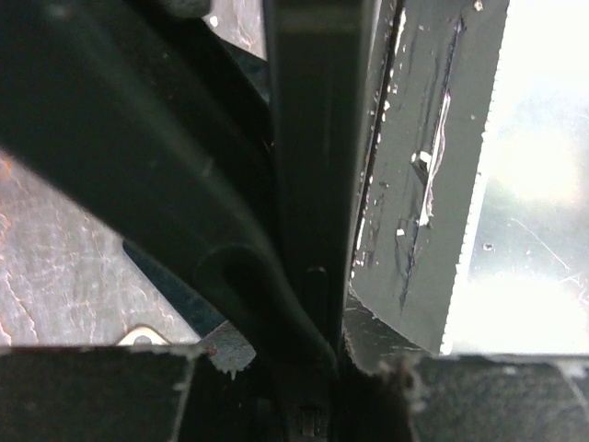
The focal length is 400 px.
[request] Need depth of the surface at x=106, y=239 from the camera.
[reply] 361 millimetres from the camera.
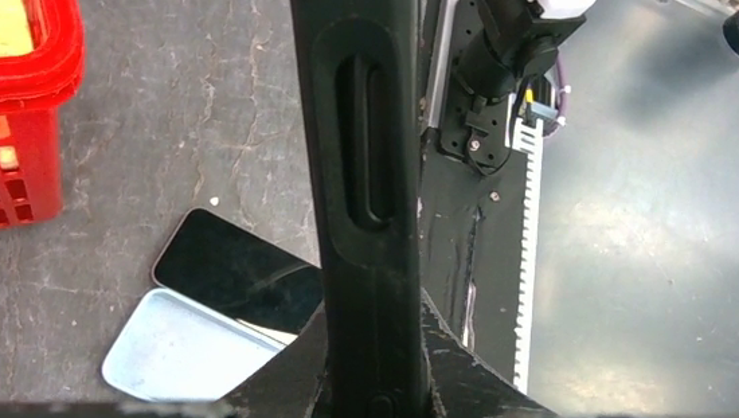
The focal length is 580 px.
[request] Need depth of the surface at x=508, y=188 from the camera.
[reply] 576 millimetres from the camera.
